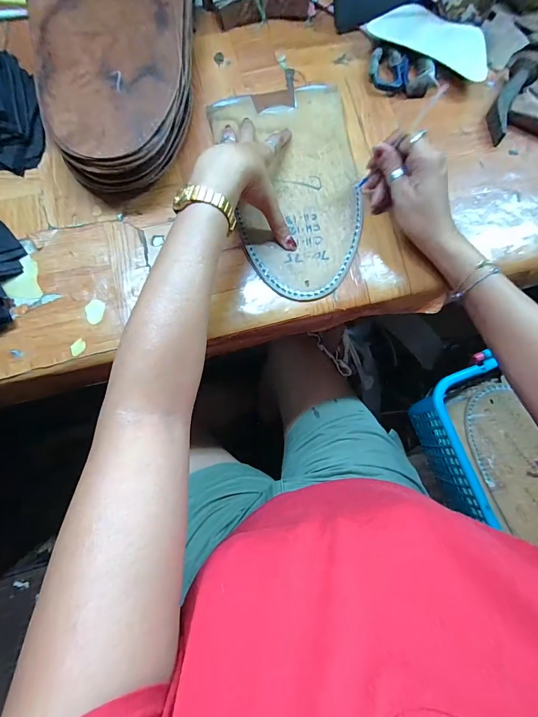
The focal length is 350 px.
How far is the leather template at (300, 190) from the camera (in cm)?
42.5
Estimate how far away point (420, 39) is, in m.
0.45
